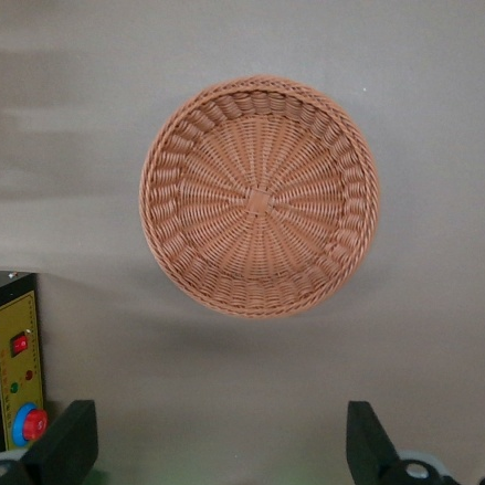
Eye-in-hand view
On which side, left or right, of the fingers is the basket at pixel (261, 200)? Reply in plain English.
Right.
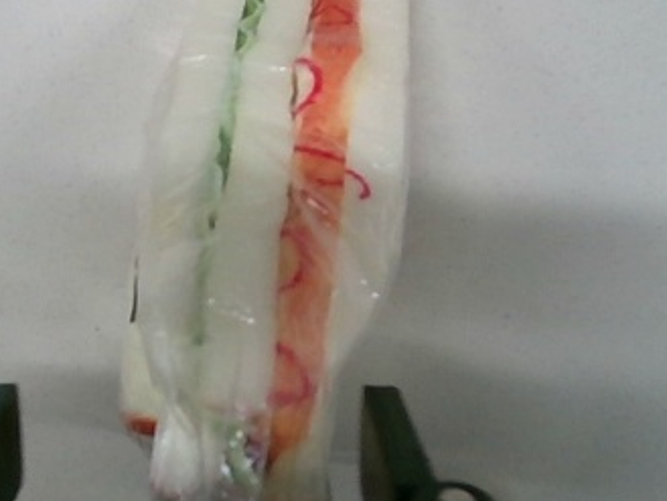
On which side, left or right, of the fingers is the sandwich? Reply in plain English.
Right.
